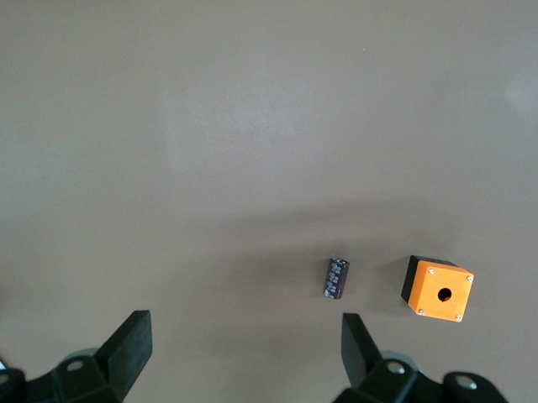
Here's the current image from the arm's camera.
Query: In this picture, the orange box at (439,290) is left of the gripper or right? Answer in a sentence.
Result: In this image, the orange box at (439,290) sits on the gripper's right.
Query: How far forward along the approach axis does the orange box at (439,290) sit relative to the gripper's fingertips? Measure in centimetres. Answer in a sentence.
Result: Looking down the gripper's axis, the fingertips are behind the orange box at (439,290) by 32.6 cm.
